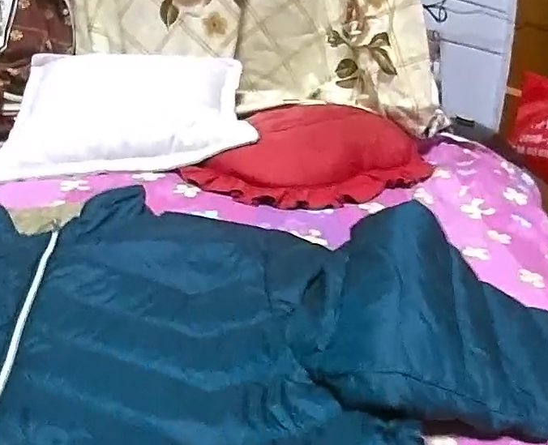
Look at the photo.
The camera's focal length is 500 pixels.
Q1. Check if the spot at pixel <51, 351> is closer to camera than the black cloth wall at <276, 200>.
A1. I'd need a view that shows the black cloth wall, and this one doesn't.

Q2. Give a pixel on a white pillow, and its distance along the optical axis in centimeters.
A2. <121, 129>, 75.3cm

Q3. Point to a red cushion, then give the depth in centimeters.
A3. <315, 156>, 73.9cm

